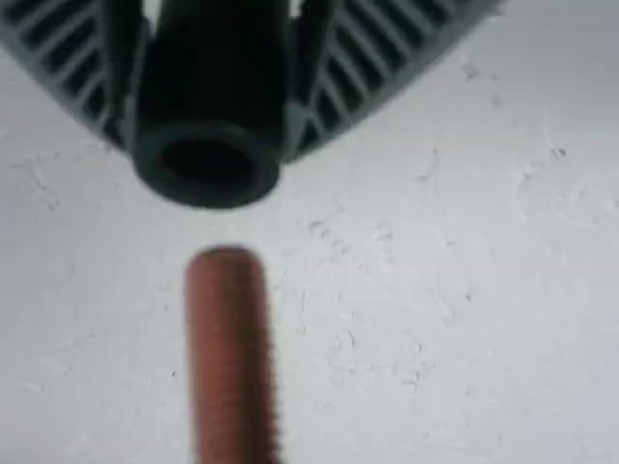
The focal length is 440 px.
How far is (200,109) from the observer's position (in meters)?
0.07

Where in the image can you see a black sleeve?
(206, 159)

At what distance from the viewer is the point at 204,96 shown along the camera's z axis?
70mm
